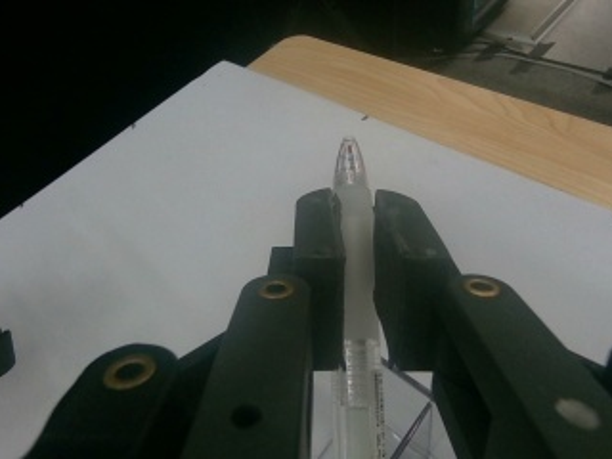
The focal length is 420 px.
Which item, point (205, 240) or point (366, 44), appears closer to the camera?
point (205, 240)

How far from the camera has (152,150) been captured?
39.6 cm

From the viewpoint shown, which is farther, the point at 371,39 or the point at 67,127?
the point at 371,39

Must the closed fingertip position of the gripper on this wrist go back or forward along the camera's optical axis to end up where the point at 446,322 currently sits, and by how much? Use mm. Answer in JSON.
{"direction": "back", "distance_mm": 40}

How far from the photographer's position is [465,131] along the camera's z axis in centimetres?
35.2

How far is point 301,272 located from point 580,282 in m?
0.223

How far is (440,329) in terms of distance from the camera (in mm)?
77

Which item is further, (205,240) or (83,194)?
(83,194)

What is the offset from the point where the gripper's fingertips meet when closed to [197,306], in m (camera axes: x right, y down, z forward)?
(-0.085, 0.045, 0.168)

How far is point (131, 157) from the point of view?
1.300ft

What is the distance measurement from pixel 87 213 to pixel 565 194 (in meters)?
0.372

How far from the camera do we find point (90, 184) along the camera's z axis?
0.384 metres

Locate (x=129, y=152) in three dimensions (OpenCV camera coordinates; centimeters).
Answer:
(-16.8, -7.4, 40.2)

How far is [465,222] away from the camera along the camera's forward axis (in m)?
0.274

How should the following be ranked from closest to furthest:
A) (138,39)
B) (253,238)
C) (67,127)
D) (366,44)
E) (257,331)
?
(257,331) < (253,238) < (67,127) < (138,39) < (366,44)

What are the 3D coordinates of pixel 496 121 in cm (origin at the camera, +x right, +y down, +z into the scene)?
(16.5, -9.4, 35.2)

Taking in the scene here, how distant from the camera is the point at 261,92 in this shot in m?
0.414

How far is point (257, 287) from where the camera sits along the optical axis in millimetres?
74

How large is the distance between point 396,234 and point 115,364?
5.5 centimetres

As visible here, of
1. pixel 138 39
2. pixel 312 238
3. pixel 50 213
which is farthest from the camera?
pixel 138 39

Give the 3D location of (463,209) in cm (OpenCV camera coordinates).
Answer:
(10.8, -1.4, 28.1)

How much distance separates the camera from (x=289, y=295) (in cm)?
7.2

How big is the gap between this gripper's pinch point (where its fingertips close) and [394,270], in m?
0.030

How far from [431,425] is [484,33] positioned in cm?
178.1

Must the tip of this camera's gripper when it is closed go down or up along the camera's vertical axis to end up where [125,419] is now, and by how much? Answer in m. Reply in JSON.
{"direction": "down", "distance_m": 0.016}

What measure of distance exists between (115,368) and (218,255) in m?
0.246

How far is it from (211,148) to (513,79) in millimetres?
1394
